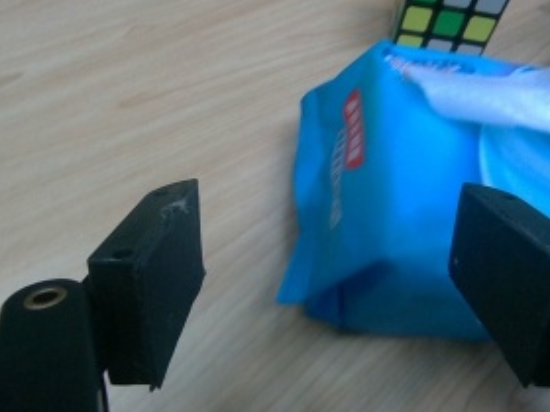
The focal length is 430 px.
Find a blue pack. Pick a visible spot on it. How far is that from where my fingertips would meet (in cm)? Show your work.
Where the fingertips would meet: at (327, 223), depth: about 11.2 cm
Blue pack: at (387, 157), depth: about 14.7 cm
Forward = object depth - fingertip depth = 14.7 - 11.2 = 3.5 cm
Right of the fingertips: about 2.4 cm
Down from the fingertips: about -2.0 cm
Straight-line distance = sqrt(forward^2 + right^2 + down^2) = sqrt(3.5^2 + 2.4^2 + (-2.0)^2) = 4.7 cm
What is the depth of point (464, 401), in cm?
15.7
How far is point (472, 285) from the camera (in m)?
0.092
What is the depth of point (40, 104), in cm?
22.8
